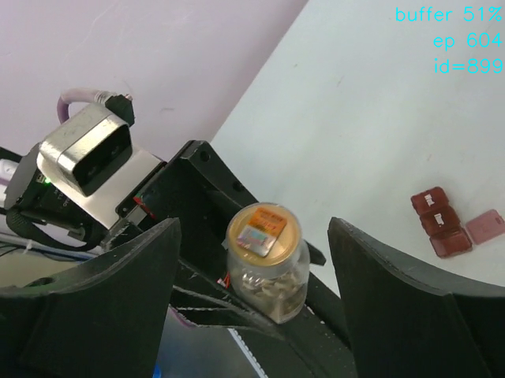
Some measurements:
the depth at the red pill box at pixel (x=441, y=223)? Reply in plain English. Looks like 37.4 cm.
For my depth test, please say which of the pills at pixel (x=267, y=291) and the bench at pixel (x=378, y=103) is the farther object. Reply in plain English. That's the bench.
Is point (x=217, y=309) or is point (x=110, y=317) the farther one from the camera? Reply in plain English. The more distant is point (x=217, y=309).
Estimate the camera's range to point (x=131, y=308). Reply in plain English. Looks like 9.3 cm.
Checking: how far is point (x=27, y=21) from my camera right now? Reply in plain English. It's roughly 53.0 cm from the lens.
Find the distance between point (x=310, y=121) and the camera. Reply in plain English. Around 59.8 cm.
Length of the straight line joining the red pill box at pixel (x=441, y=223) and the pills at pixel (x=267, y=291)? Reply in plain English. Roughly 29.4 cm in a straight line.
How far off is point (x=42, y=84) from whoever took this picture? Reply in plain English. Approximately 58.0 cm.
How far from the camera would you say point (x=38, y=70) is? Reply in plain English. It's 56.8 cm away.
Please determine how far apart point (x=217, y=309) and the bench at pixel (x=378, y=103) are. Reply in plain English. Estimated: 45.3 cm.
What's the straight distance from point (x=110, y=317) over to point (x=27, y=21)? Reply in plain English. The distance is about 66.2 cm.
